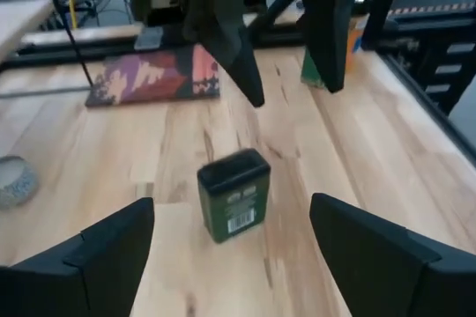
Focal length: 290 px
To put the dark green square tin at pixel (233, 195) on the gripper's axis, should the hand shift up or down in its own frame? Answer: In the end effector's frame, pointing straight at the dark green square tin at pixel (233, 195) requires the gripper to move down.
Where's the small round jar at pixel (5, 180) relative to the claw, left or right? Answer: Left, I think.
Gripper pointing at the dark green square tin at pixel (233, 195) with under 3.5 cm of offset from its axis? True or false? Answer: False
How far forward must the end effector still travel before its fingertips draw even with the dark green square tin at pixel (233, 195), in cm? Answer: The dark green square tin at pixel (233, 195) is 11.3 cm ahead.
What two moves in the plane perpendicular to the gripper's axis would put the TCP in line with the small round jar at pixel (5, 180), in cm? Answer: The alignment correction needed for the small round jar at pixel (5, 180) in the end effector's frame is 23.4 cm to the left and 7.1 cm down.
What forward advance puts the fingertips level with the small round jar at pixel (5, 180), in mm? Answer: Roughly 191 mm ahead of the tips.
